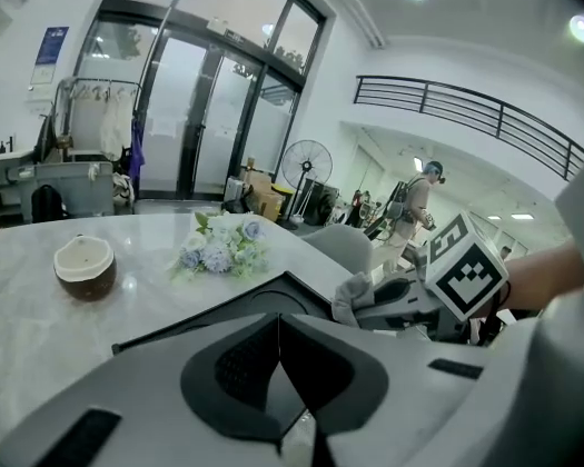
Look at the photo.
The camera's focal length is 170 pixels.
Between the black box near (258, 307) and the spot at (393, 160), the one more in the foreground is the black box near (258, 307).
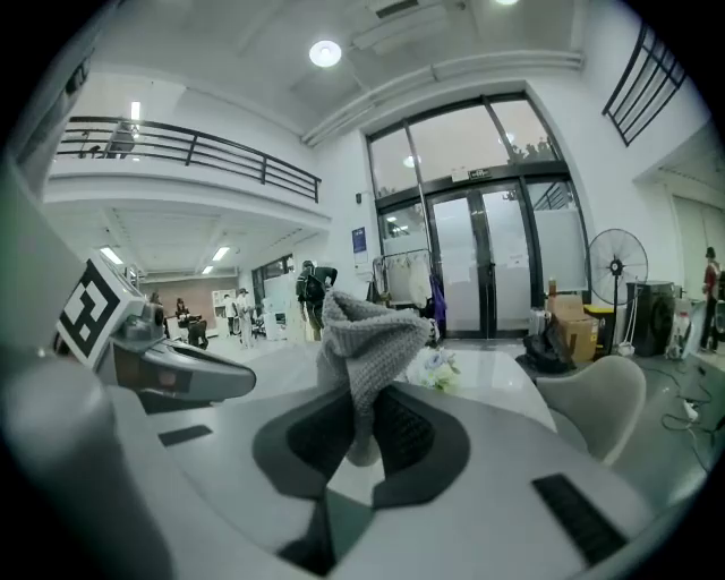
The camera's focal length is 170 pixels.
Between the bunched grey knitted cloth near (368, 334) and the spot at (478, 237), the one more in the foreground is the bunched grey knitted cloth near (368, 334).
